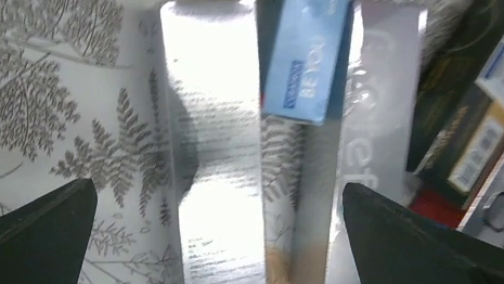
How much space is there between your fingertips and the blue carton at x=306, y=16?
approx. 9.5 cm

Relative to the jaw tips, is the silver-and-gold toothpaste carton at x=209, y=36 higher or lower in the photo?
higher

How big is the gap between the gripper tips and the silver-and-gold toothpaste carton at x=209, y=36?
approx. 7.0 cm

